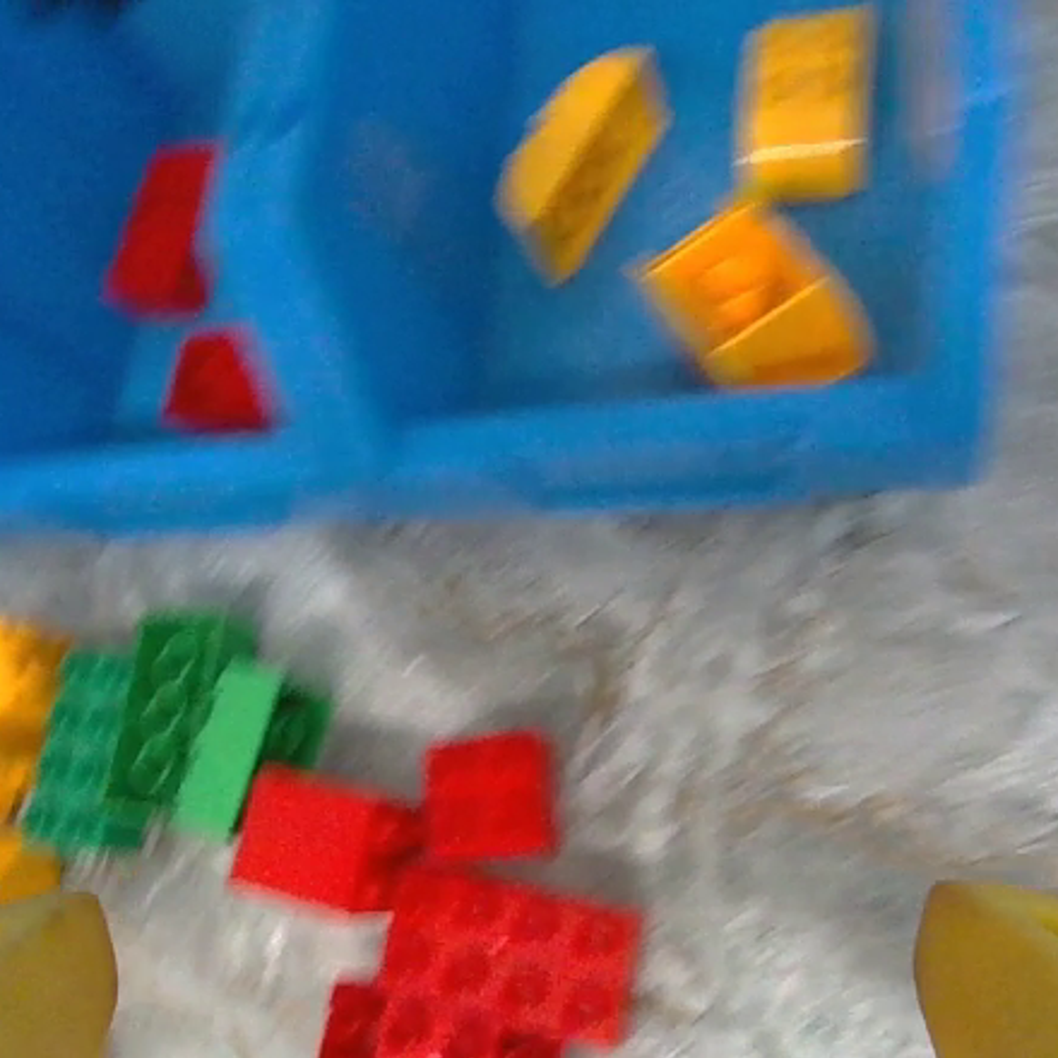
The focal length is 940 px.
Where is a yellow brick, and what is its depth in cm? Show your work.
Pixel: (804, 82)
Edge pixels: (739, 104), (869, 104)
Span in the image = 869 - 739 = 130 px
Physical span ~ 3.7 cm
Depth = focal length * physical span / span in the image = 940 * 3.7 / 130 = 26.8 cm
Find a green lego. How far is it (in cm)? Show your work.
Pixel: (227, 746)
Edge pixels: (198, 835), (255, 664)
Span in the image = sqrt((255 - 198)**2 + (835 - 664)**2) = 180 px
Physical span ~ 4.9 cm
Depth = focal length * physical span / span in the image = 940 * 4.9 / 180 = 25.6 cm
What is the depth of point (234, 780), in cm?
25.9
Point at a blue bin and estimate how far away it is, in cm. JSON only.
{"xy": [446, 383], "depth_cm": 27.6}
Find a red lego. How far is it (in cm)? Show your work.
Pixel: (489, 804)
Edge pixels: (427, 801), (552, 791)
Span in the image = sqrt((552 - 427)**2 + (801 - 791)**2) = 125 px
Physical span ~ 3.3 cm
Depth = focal length * physical span / span in the image = 940 * 3.3 / 125 = 24.8 cm
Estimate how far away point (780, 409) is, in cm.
21.1
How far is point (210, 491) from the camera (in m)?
0.269
